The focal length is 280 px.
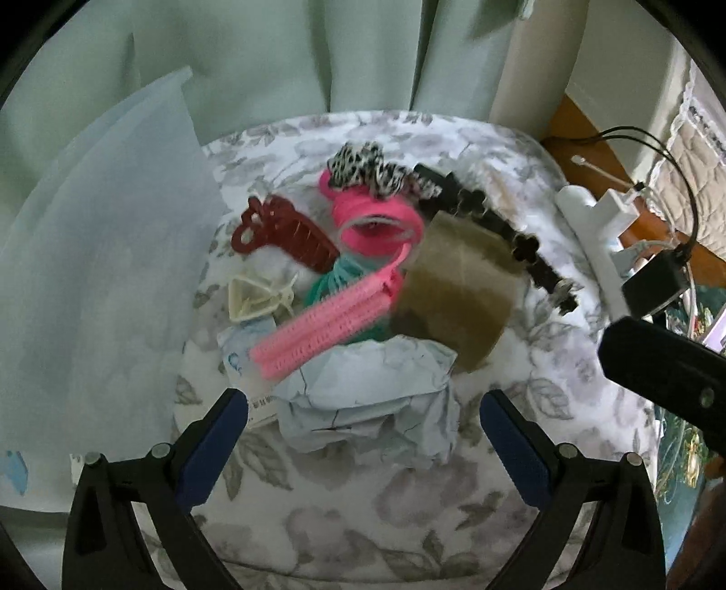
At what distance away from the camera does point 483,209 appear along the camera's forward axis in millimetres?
121

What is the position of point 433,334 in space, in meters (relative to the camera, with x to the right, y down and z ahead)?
(0.037, 0.012, 0.138)

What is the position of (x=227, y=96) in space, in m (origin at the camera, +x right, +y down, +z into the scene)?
(-0.181, -0.290, 0.259)

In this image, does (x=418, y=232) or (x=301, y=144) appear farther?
(x=301, y=144)

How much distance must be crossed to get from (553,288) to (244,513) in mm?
242

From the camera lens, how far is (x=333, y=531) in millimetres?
143

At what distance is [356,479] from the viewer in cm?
15.9

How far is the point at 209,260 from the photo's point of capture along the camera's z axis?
23.7 centimetres

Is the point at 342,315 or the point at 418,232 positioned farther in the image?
the point at 418,232

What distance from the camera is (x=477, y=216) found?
12.7 centimetres

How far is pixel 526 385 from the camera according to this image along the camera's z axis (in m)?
0.176

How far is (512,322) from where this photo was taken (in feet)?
0.647

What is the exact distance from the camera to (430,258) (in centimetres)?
13.0

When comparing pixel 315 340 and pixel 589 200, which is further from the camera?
pixel 589 200

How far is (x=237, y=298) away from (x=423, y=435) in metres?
0.141

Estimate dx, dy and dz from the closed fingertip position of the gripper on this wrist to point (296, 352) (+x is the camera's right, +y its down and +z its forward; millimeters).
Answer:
(-35, -13, 15)

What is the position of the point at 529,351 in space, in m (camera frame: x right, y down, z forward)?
(0.131, 0.030, 0.187)

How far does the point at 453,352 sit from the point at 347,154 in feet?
0.450

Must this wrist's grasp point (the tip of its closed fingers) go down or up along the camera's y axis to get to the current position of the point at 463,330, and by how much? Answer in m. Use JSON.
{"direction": "up", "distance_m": 0.026}

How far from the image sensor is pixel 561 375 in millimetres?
177

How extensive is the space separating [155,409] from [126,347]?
57 millimetres

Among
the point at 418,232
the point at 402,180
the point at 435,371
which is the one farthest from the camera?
the point at 418,232

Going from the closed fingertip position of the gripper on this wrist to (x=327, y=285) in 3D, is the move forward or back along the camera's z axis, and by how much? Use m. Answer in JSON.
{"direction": "forward", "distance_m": 0.063}

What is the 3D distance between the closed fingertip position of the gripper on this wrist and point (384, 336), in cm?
3.1

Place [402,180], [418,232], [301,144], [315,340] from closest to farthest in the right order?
[315,340]
[402,180]
[418,232]
[301,144]

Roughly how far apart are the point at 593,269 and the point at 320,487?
1.045ft

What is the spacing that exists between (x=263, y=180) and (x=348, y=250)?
0.488 feet
